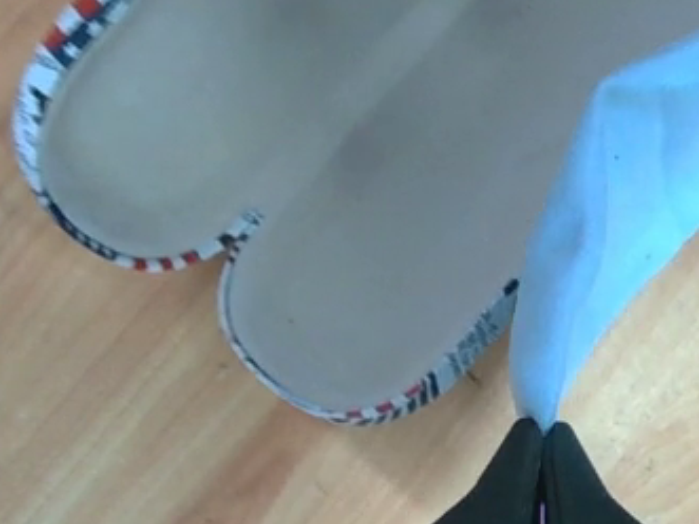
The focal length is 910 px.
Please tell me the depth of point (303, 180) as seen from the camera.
That's 20.8 cm.
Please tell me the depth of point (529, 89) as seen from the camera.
That's 20.6 cm.
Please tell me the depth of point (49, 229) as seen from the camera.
That's 21.0 cm.
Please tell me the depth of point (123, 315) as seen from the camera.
That's 21.1 cm.
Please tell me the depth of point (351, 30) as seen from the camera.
That's 20.4 cm.
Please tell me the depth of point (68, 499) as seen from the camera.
That's 20.9 cm.
